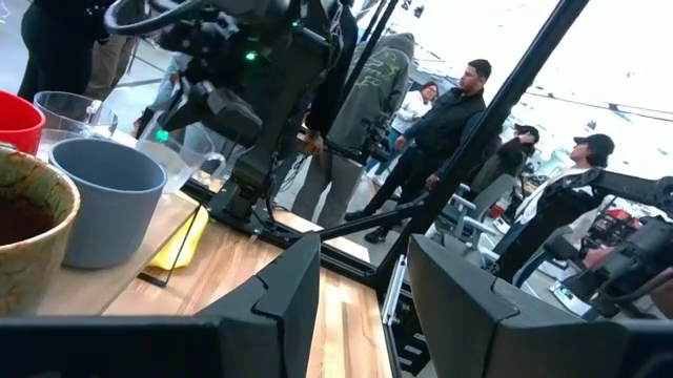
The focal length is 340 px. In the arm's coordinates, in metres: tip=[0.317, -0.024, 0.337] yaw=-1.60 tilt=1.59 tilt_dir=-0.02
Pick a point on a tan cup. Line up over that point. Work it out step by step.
Tan cup: pixel (34, 182)
Where the gripper would land: below the picture
Offset right in the picture ≈ -0.175 m
Offset up in the picture ≈ 0.104 m
Picture right, in the arm's axes = (cos(yaw), sin(yaw)) = (cos(-1.60), sin(-1.60)) = (-0.029, -1.000)
Picture up, in the arm's axes = (-sin(yaw), cos(yaw)) = (1.000, -0.029)
Move = offset right × picture right + offset up × picture up = -0.175 × (-0.029, -1.000) + 0.104 × (1.000, -0.029) = (0.109, 0.172) m
New position = tip + move = (0.317, -0.024) + (0.109, 0.172) = (0.426, 0.148) m
Length of the move = √(0.109² + 0.172²) = 0.204 m
Lined up before moving (within 0.02 m)? 0.204 ≥ 0.02, so no
